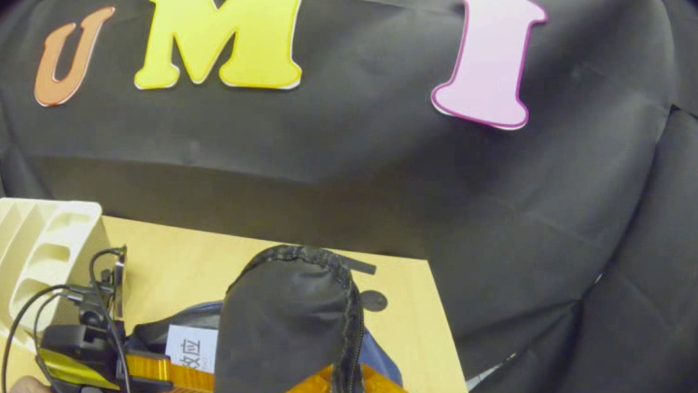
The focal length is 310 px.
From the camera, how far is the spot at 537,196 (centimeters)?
51.3
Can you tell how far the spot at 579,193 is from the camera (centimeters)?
48.8
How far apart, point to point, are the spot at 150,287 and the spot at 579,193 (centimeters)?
85.6
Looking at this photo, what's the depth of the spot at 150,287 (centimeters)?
47.1
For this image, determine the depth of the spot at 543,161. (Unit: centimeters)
48.4
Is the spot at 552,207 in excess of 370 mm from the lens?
yep
